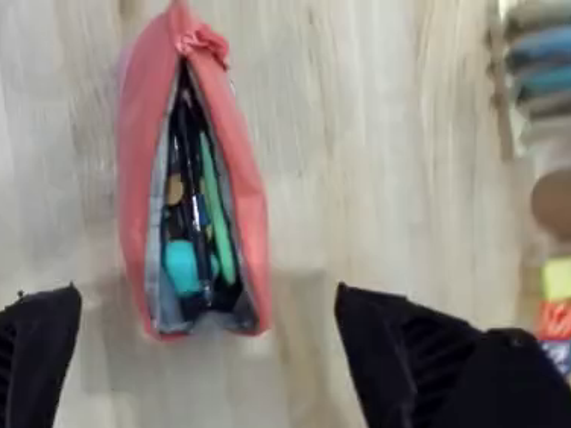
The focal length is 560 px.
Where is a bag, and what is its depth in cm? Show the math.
Position in the image: (190, 184)
Edge pixels: (118, 171), (256, 166)
Size in the image = sqrt((256 - 118)^2 + (171 - 166)^2) = 138 px
Actual size: about 8.8 cm
Distance from the camera = focal length * actual size / size in the image = 560 * 8.8 / 138 = 35.7 cm
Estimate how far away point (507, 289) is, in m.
0.455
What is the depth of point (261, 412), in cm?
44.1
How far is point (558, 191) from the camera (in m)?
0.426
